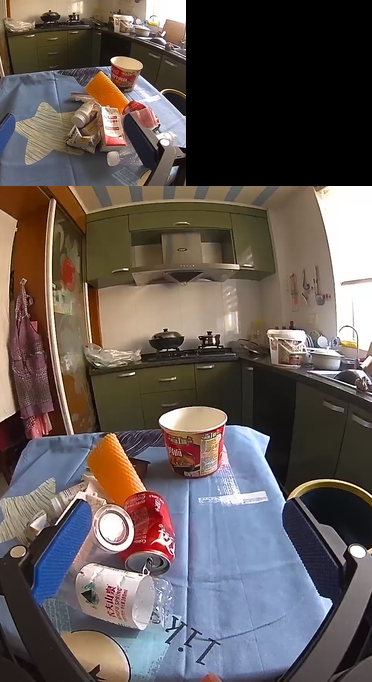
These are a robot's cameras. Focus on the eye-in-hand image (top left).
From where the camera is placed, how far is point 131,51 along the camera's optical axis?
4.124 ft

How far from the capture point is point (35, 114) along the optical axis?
0.372 metres

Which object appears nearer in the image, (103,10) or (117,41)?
(117,41)

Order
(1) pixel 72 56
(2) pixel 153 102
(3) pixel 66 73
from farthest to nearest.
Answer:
(1) pixel 72 56 → (3) pixel 66 73 → (2) pixel 153 102

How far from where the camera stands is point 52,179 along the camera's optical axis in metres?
0.221

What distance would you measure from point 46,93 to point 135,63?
383mm

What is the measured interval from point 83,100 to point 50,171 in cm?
23.4

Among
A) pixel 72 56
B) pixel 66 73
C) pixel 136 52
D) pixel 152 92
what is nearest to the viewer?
pixel 152 92

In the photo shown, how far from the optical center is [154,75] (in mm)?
1067

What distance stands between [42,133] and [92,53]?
188.7 centimetres

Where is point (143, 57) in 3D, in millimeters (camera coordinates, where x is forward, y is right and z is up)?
(1137, 489, 317)

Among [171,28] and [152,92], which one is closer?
[152,92]

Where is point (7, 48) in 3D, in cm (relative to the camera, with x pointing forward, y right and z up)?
(140.6, -114.9, 58.3)

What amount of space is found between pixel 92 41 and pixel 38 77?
5.320 feet

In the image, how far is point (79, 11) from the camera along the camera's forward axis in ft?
6.858

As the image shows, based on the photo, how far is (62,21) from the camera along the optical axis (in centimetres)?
202.5

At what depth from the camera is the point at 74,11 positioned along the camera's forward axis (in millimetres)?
2055

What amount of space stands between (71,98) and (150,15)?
5.859 ft

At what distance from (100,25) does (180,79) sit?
160.5cm

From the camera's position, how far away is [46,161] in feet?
0.833

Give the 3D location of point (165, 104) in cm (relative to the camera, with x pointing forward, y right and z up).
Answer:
(46.3, 28.9, -5.2)

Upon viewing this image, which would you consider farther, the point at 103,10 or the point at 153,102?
the point at 103,10

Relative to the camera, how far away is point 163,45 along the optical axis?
3.515 ft
